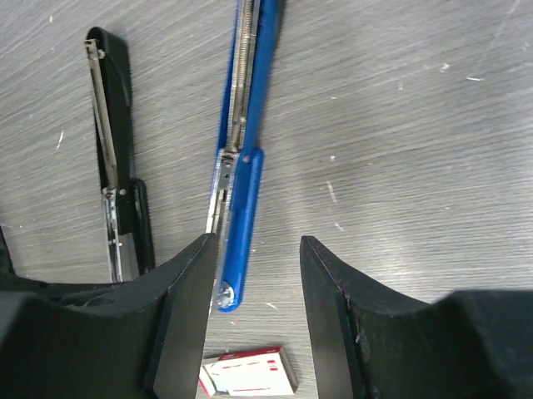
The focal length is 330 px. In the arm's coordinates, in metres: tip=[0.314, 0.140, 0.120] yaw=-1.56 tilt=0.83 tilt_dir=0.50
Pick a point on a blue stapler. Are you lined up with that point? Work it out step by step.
Blue stapler: at (239, 155)
Where the gripper would land if lowered vertically: (325, 205)
Error right in the image ≈ -0.057 m
Error up in the image ≈ 0.037 m
Image right, in the arm's axes = (cos(yaw), sin(yaw)) = (cos(-1.56), sin(-1.56)) = (0.011, -1.000)
Image up, in the arm's axes = (-sin(yaw), cos(yaw)) = (1.000, 0.011)
Move = error right · image right + error up · image up = -0.057 · (0.011, -1.000) + 0.037 · (1.000, 0.011) = (0.036, 0.057) m
Goal = tip + move = (0.314, 0.140) + (0.036, 0.057) = (0.350, 0.197) m
Length of the move = √(0.036² + 0.057²) = 0.067 m
Lined up (within 0.02 m)? 0.067 ≥ 0.02, so no
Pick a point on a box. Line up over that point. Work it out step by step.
Box: at (254, 373)
Where the gripper would land if lowered vertically: (325, 205)
Error right in the image ≈ -0.058 m
Error up in the image ≈ -0.155 m
Image right, in the arm's axes = (cos(yaw), sin(yaw)) = (cos(-1.56), sin(-1.56)) = (0.011, -1.000)
Image up, in the arm's axes = (-sin(yaw), cos(yaw)) = (1.000, 0.011)
Move = error right · image right + error up · image up = -0.058 · (0.011, -1.000) + (-0.155) · (1.000, 0.011) = (-0.156, 0.056) m
Goal = tip + move = (0.314, 0.140) + (-0.156, 0.056) = (0.158, 0.196) m
Length of the move = √((-0.156)² + 0.056²) = 0.166 m
Lined up before the move (within 0.02 m)? 0.166 ≥ 0.02, so no
